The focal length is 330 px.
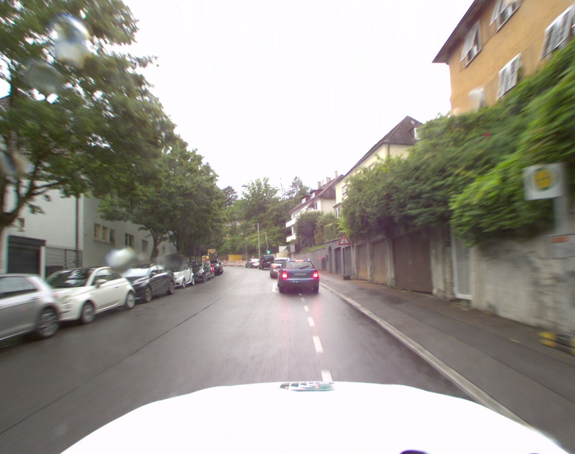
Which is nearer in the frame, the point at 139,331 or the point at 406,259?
the point at 139,331

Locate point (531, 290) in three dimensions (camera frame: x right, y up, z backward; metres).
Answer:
(4.41, -1.13, -5.71)

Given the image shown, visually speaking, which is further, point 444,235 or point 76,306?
point 444,235

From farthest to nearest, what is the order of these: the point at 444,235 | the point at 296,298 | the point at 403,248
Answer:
1. the point at 403,248
2. the point at 296,298
3. the point at 444,235

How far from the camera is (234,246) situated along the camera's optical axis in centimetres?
7626

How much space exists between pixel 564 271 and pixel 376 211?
22.4ft

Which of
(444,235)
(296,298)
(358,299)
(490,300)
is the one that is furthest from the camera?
(296,298)

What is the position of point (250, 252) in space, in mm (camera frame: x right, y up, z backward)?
(-7959, -5710, -72903)

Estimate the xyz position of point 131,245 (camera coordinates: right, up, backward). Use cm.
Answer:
(-1292, -161, -2828)

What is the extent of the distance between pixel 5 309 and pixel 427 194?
9.46m

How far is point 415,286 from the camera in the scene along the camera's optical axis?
11342mm

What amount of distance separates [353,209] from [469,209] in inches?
361

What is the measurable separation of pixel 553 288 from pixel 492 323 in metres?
1.37

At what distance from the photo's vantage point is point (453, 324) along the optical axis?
638cm

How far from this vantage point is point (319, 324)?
23.5 feet

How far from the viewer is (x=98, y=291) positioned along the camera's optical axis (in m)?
9.37

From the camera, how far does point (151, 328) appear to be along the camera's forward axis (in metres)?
7.37

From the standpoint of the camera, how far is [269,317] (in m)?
8.19

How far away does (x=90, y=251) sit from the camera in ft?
68.1

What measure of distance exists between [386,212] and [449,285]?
3.04 metres

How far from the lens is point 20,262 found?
15.2 metres

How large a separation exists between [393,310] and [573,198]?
4.70 metres

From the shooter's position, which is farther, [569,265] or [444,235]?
[444,235]
